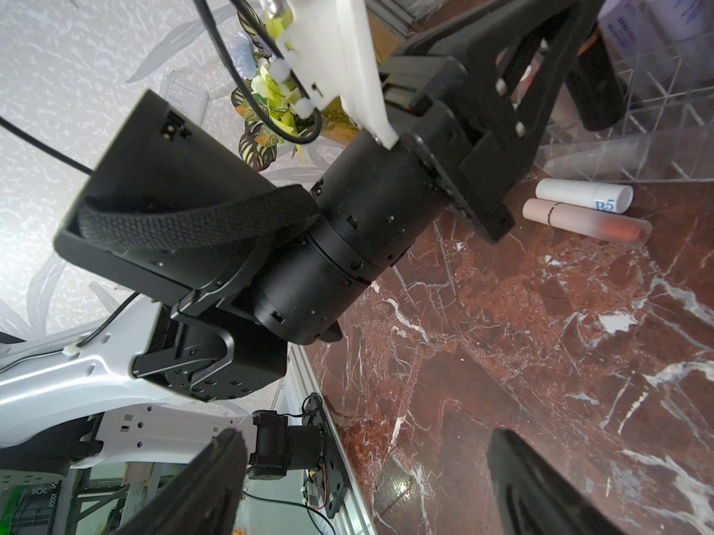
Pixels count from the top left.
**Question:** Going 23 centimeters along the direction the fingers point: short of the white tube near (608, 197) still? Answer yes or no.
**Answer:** no

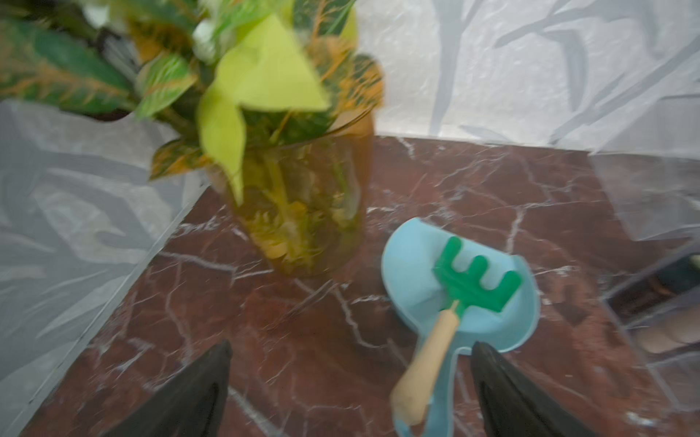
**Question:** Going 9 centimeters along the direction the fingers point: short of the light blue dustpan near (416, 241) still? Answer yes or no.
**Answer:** yes

